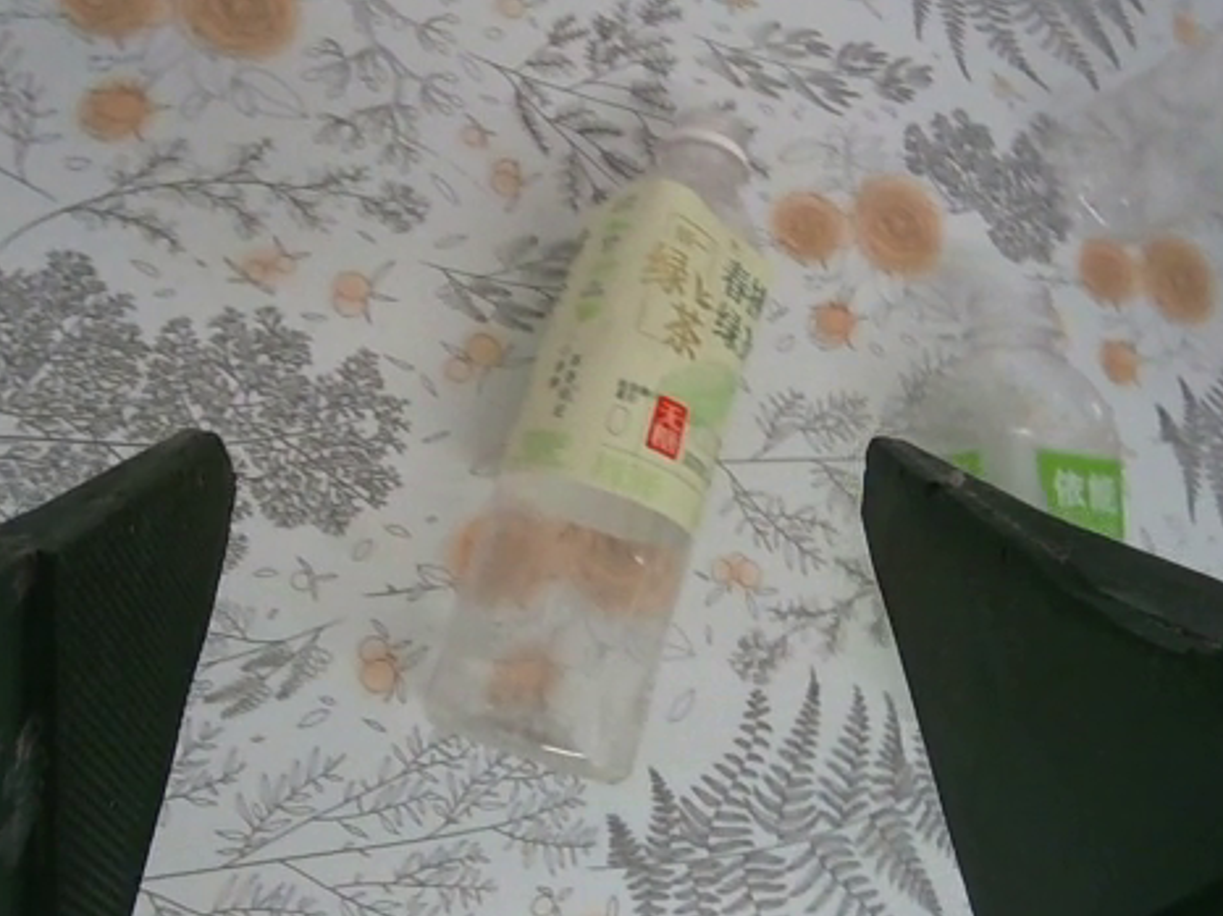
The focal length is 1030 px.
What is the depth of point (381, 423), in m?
0.328
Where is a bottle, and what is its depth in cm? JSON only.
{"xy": [547, 670], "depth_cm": 30.9}
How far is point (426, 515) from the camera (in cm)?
32.6
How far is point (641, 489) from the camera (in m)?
0.286
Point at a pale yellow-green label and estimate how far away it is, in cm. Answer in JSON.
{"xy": [662, 297], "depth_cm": 30.4}
